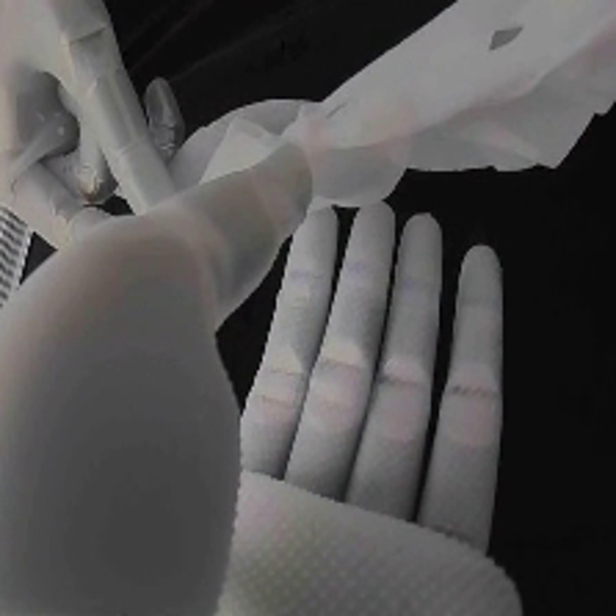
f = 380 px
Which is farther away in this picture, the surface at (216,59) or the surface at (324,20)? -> the surface at (216,59)
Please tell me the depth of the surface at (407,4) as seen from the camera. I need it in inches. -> 28.5 inches
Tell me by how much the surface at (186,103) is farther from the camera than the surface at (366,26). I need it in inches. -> 7.7 inches
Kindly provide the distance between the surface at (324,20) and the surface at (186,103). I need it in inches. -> 16.5 inches
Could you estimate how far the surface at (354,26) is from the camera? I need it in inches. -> 30.1 inches
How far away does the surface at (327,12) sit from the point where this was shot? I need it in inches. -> 32.0 inches
